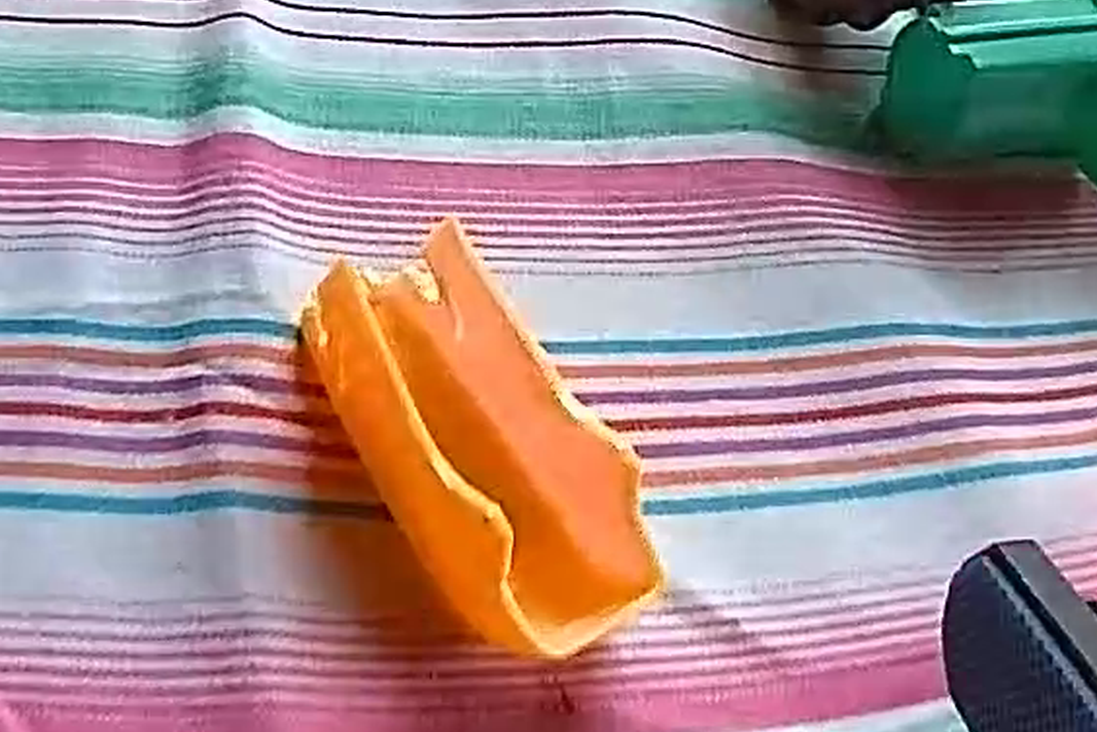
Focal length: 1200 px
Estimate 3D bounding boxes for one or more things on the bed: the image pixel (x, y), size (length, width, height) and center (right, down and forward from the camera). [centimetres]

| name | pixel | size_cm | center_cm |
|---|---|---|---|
| orange plastic toy | [522, 509] | [6.5, 3.1, 2.2] | [-1.1, 1.3, 17.8] |

